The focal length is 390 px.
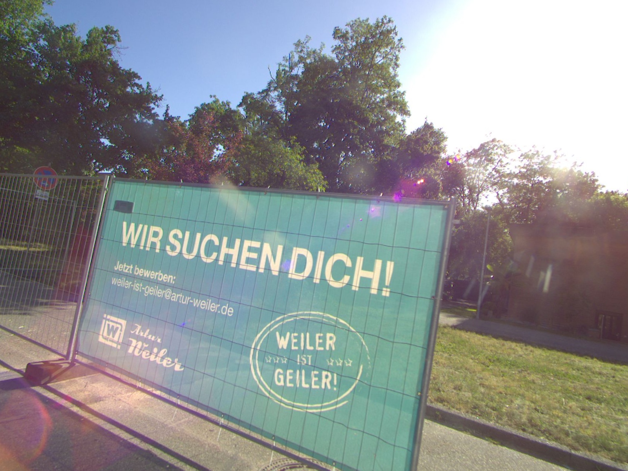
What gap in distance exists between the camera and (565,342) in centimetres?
1310

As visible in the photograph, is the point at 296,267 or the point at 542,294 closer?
the point at 296,267

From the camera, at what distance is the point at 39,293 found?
8.40 metres

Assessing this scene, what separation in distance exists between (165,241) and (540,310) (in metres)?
20.8

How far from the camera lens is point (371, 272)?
2651 mm

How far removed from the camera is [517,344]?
10.9 meters

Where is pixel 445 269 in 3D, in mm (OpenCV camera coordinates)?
(825, 204, 2419)

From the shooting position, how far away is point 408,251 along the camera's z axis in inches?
100

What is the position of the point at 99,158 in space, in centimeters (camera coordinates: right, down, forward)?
(-975, -337, 1785)

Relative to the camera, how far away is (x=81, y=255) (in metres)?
15.8

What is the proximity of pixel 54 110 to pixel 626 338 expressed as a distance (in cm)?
2722

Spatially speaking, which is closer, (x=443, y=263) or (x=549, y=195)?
(x=443, y=263)

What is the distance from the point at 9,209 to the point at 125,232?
24.4 m

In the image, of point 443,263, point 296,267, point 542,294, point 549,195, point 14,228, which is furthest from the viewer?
point 549,195

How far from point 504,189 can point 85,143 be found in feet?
138

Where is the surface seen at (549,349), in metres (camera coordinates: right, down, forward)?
(6.75, 3.14, 10.93)

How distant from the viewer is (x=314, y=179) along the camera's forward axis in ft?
42.4

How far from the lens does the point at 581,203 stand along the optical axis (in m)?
40.7

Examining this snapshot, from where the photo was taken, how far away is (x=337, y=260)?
2772 mm

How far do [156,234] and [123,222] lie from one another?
18.8 inches

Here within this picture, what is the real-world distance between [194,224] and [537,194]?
55.3 meters

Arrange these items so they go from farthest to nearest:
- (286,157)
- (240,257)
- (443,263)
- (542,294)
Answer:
(542,294), (286,157), (240,257), (443,263)

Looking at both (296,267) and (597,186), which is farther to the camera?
(597,186)
